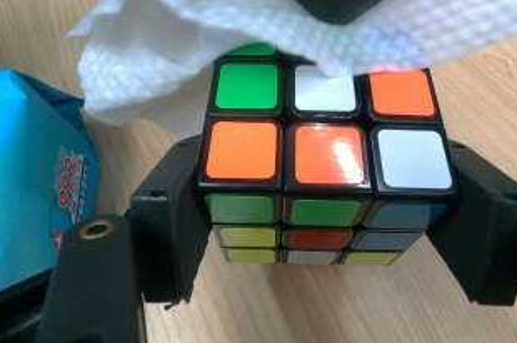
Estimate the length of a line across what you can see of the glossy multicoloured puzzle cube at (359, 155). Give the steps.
Real size: about 4.8 cm
Endpoints: (201, 152), (449, 158)
Apparent size = sqrt((449 - 201)^2 + (158 - 152)^2) = 248 px
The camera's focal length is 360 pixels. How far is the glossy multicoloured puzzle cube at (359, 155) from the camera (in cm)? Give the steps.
Distance from the camera = focal length * real size / apparent size = 360 * 4.8 / 248 = 7.0 cm
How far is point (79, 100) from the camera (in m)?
0.158
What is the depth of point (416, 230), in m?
0.080
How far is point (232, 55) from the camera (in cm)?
8.4
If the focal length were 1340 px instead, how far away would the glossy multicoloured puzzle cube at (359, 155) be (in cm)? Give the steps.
Distance from the camera = focal length * real size / apparent size = 1340 * 4.8 / 248 = 25.9 cm
